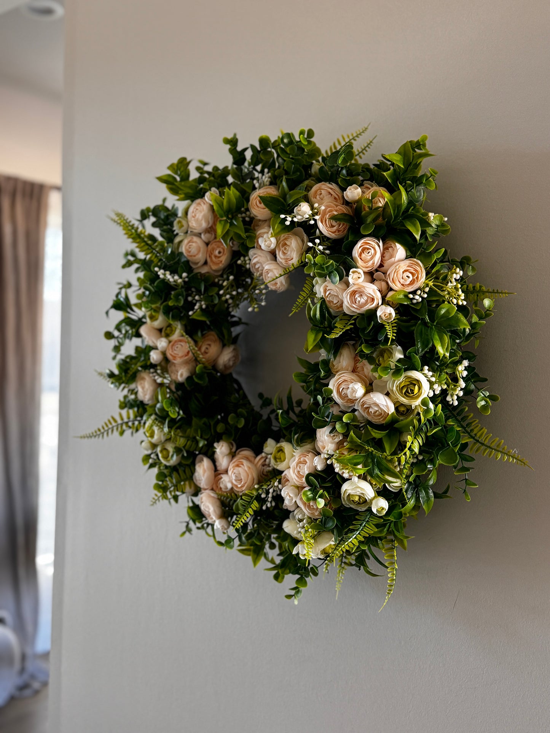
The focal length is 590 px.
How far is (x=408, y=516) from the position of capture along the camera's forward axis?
933 millimetres

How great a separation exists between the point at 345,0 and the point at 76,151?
0.76m

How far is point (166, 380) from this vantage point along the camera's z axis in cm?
106

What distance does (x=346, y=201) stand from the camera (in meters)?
0.86

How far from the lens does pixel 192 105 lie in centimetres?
126

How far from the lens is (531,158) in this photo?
85 cm

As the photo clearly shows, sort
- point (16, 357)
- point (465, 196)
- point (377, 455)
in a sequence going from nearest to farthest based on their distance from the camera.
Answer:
1. point (377, 455)
2. point (465, 196)
3. point (16, 357)

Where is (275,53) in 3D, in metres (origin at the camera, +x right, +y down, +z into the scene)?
(0.00, -0.60, 1.13)

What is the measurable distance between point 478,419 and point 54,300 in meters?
2.52

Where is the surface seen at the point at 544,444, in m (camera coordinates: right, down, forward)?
(0.38, 0.11, 0.84)

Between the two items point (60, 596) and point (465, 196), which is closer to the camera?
point (465, 196)

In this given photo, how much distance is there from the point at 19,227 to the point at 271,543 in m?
2.37

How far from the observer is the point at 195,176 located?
124cm

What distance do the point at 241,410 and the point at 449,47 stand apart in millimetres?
663

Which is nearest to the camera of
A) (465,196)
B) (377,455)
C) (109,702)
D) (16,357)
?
(377,455)

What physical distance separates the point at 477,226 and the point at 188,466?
0.62 m

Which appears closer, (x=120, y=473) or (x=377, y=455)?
(x=377, y=455)

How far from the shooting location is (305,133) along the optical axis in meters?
0.95

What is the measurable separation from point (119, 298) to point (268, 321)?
295mm

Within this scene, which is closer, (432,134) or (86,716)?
(432,134)

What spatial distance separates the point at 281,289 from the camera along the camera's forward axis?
93 centimetres

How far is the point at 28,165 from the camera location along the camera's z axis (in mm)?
2895

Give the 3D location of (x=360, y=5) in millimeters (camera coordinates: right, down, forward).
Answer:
(146, -619, 1017)
